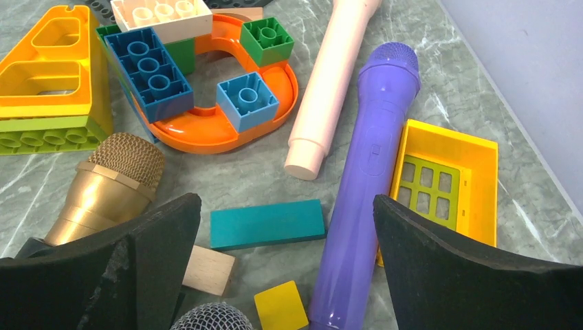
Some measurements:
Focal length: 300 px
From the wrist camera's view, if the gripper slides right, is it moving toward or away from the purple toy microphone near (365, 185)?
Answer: Toward
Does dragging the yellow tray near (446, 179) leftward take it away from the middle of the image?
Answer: No
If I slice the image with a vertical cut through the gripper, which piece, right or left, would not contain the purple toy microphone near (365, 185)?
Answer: Left
